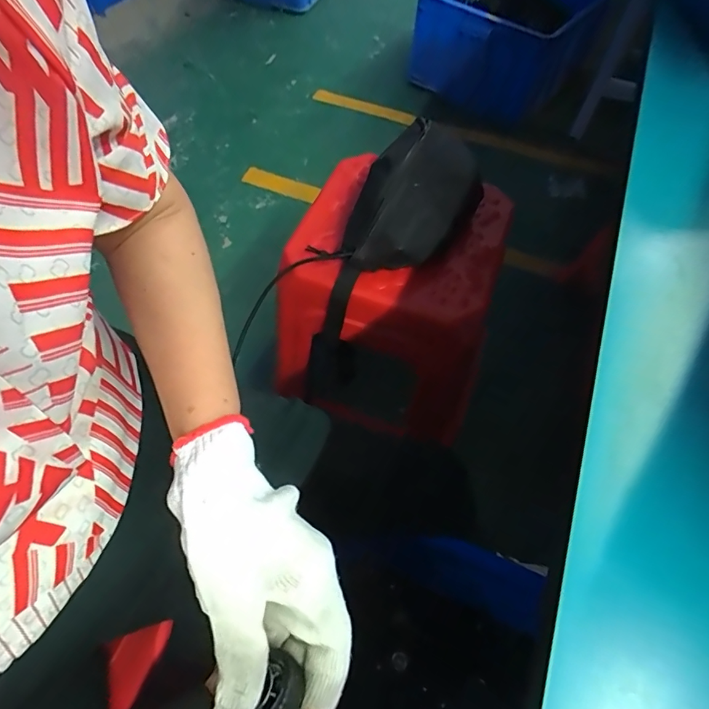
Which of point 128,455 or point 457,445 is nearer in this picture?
point 128,455

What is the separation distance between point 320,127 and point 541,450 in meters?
1.413

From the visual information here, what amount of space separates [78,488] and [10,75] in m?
0.204

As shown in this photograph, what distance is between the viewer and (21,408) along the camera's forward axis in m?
0.182

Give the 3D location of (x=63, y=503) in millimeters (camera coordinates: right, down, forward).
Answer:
(-160, 82, 252)

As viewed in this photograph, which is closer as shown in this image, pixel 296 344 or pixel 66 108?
pixel 66 108

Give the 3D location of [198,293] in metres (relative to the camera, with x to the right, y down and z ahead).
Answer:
(-0.102, -0.040, 0.298)

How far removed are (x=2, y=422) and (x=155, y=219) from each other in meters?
0.163

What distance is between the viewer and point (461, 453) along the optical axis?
669 millimetres

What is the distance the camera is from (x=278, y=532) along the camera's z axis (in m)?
0.235

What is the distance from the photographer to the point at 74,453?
0.203 metres

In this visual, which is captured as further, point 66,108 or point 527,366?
point 527,366

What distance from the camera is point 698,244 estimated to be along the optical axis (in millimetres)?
428

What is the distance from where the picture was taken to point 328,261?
57.6cm

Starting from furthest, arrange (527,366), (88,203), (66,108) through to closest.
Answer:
(527,366)
(88,203)
(66,108)

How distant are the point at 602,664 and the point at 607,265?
0.937m

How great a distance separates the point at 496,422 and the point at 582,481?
0.424 feet

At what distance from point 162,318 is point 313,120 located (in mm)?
1585

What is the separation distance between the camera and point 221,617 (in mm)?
217

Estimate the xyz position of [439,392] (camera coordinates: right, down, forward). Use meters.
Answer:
(0.117, 0.051, 0.636)

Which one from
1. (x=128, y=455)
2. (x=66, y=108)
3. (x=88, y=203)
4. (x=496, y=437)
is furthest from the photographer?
(x=496, y=437)

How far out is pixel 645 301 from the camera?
488 millimetres

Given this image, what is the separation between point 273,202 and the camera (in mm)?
1438
